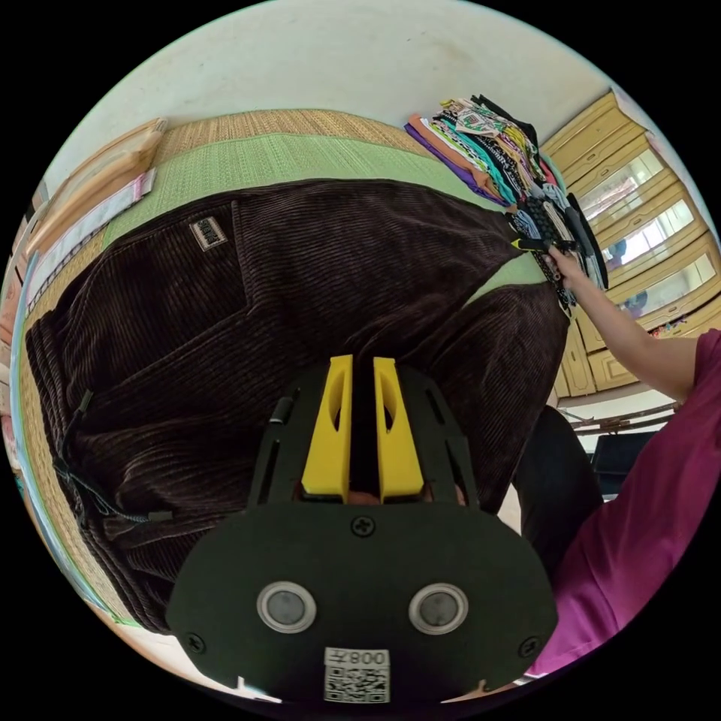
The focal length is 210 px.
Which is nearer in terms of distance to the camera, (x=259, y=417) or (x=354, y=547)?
(x=354, y=547)

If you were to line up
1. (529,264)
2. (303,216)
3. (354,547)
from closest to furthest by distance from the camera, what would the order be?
(354,547), (303,216), (529,264)

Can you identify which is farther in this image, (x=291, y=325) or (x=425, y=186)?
(x=425, y=186)

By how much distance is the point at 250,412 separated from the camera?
154mm

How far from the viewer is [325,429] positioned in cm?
8.0

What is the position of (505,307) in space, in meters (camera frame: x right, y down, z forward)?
(0.231, -0.097, 0.290)

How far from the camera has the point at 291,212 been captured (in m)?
0.21

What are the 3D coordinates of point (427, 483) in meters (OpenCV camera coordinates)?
(0.022, 0.039, 0.063)

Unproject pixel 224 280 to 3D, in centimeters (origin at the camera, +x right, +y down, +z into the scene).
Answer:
(-13.2, -8.2, 16.6)

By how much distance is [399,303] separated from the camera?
0.23 meters

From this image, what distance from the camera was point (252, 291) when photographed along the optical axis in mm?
176

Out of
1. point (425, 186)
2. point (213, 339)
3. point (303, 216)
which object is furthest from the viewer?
point (425, 186)

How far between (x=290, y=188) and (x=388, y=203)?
15.7cm

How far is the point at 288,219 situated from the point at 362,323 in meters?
0.16

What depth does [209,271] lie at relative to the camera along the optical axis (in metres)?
0.16

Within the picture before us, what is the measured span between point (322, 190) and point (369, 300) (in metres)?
0.19

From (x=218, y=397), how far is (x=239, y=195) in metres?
0.25

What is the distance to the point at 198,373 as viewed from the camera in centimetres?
14.2

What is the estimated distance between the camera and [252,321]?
17.2 centimetres

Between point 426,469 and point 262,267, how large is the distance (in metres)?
0.22

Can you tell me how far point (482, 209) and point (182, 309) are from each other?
731mm

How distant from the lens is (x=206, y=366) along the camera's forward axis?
0.479 feet
